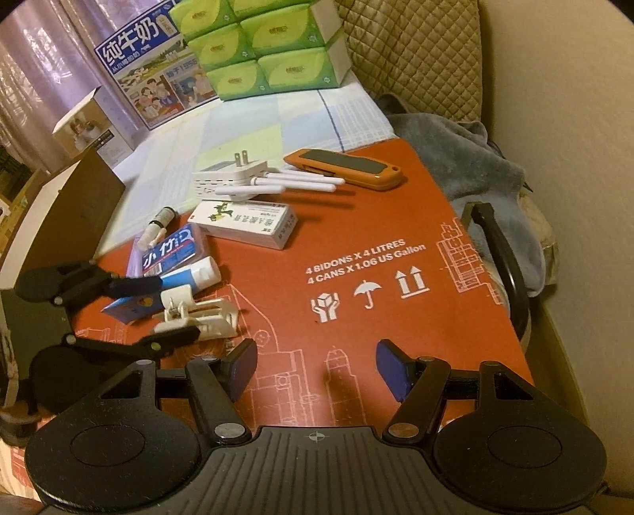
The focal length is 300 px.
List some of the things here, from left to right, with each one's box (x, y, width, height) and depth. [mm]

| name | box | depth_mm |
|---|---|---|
| cardboard box | [53, 88, 82, 80] | 446 |
| cardboard box | [94, 0, 122, 129] | 436 |
| small white bottle | [137, 206, 40, 46] | 322 |
| white plastic clip | [154, 284, 85, 56] | 233 |
| blue and white tube | [161, 257, 61, 37] | 272 |
| cardboard box | [188, 200, 109, 50] | 275 |
| green tissue pack | [189, 24, 67, 48] | 388 |
| green tissue pack | [207, 32, 144, 68] | 389 |
| cardboard box | [207, 60, 66, 40] | 461 |
| cardboard box | [240, 0, 102, 57] | 327 |
| cardboard box | [258, 34, 93, 58] | 389 |
| orange handheld device | [285, 149, 118, 42] | 285 |
| gray towel | [377, 97, 169, 200] | 545 |

